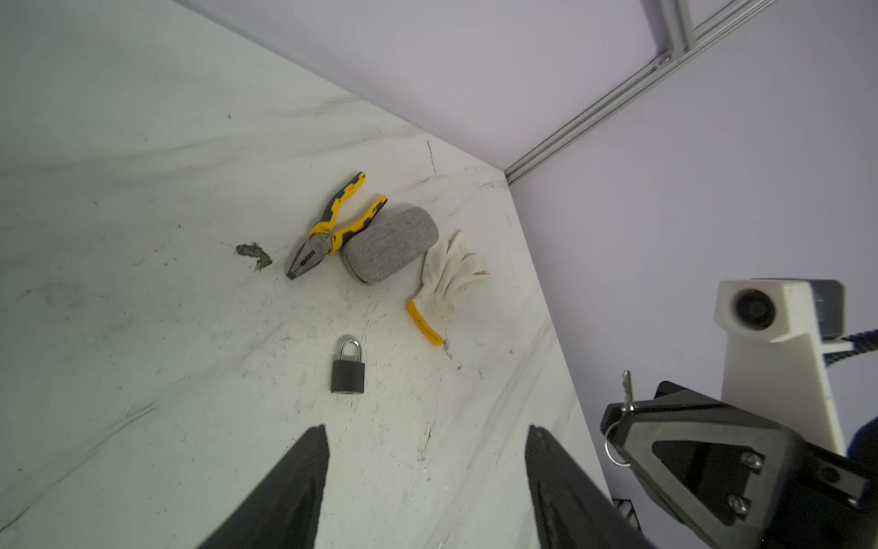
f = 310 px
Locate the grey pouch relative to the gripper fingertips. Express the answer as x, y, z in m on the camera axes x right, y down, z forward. (-0.038, -0.091, 0.291)
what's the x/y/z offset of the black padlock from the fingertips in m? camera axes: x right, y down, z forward (-0.080, 0.042, 0.210)
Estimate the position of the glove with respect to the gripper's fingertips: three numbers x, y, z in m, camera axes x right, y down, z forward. (0.034, -0.054, 0.384)
